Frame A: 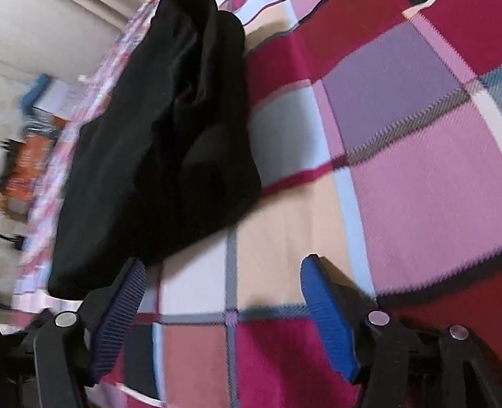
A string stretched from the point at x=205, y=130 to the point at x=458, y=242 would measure 120 mm.
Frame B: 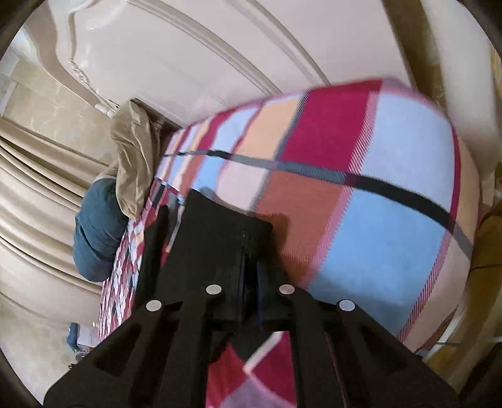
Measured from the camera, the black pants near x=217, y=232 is 153 mm away.
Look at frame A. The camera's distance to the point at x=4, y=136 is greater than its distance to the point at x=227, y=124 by 1484 mm.
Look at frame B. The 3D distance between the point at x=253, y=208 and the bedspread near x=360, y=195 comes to 75 mm.
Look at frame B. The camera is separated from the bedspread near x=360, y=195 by 86 mm.
